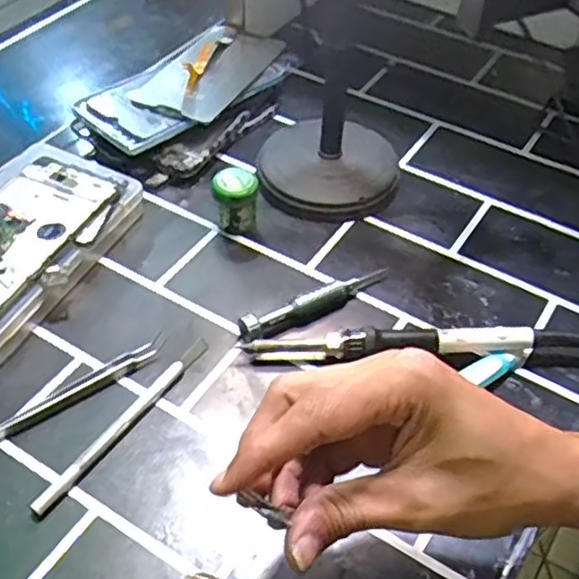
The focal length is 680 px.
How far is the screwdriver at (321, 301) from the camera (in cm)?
43.9
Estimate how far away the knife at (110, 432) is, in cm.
38.8
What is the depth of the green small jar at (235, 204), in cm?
48.0
